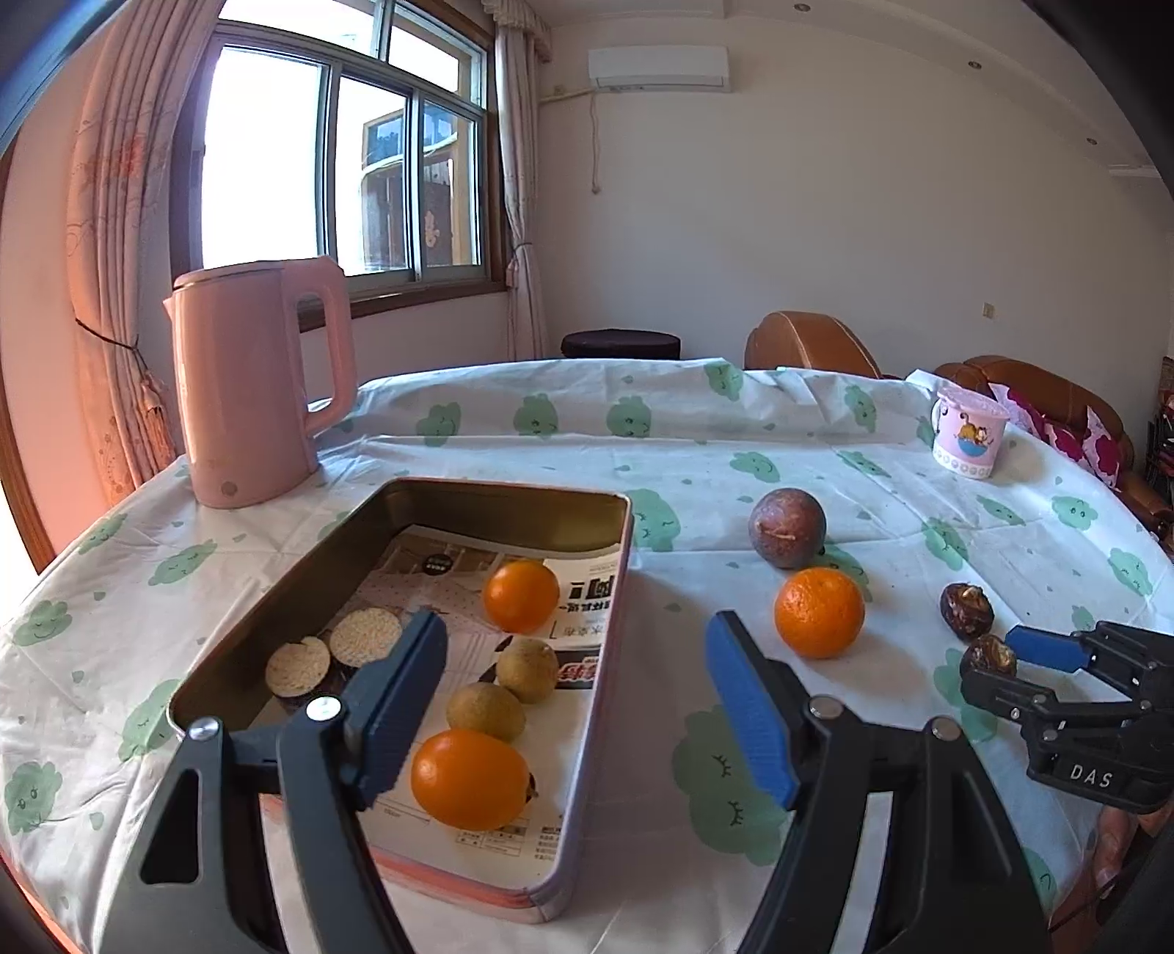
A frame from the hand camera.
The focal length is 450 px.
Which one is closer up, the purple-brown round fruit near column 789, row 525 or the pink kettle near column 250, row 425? purple-brown round fruit
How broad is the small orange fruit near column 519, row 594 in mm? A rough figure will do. 36
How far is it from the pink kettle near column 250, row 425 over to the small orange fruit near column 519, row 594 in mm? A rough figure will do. 300
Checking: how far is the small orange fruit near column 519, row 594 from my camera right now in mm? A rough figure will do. 199
